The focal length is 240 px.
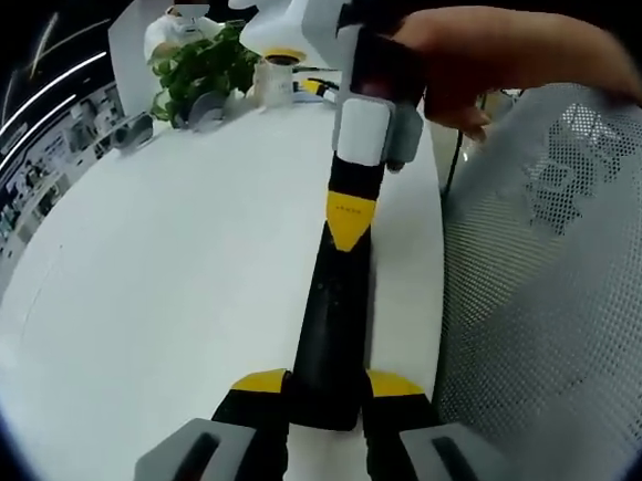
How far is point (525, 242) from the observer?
0.343 ft

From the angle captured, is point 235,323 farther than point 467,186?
No

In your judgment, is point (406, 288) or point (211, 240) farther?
point (211, 240)

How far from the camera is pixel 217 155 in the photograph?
0.33 m

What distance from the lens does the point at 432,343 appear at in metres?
0.12

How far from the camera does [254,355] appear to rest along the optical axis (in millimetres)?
127

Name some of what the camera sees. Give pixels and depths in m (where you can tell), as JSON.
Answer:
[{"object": "small white cup", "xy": [278, 75], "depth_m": 0.432}, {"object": "green leafy plant", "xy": [199, 70]}, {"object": "white worktop", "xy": [162, 303], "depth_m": 0.153}]

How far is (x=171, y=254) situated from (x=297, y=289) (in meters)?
0.13

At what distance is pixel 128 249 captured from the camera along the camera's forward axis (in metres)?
0.20

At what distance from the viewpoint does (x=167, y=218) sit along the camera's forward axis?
9.07 inches

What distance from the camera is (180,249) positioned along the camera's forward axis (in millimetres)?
194

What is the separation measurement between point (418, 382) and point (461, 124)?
156mm

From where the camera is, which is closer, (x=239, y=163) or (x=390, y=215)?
(x=390, y=215)

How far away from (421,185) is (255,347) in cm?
22.9

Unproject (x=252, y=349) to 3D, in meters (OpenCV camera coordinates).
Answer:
(-0.043, 0.067, 0.130)

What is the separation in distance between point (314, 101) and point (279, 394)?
0.60 meters

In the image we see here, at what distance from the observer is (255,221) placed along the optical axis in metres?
0.21

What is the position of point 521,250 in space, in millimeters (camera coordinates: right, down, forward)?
(125, 4, 106)
